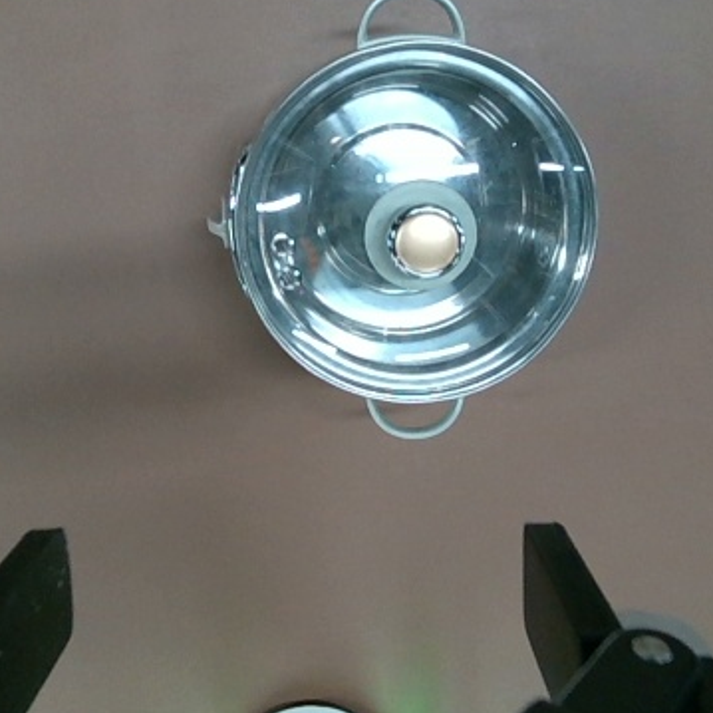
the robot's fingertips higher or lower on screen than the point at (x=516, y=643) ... Higher.
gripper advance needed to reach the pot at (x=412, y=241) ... 28.4 cm.
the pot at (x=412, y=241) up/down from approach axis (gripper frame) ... Up by 3.7 cm.
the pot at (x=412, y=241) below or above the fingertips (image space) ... Above.
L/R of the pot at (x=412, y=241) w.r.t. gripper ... Right.
